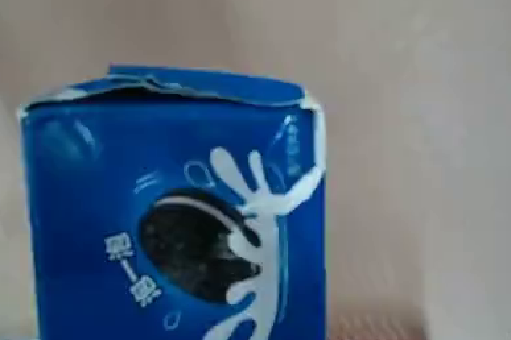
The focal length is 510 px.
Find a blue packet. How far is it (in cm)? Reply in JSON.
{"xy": [176, 179], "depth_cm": 8.3}
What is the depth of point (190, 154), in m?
0.083
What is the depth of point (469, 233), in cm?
59.8
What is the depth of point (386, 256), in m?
0.638
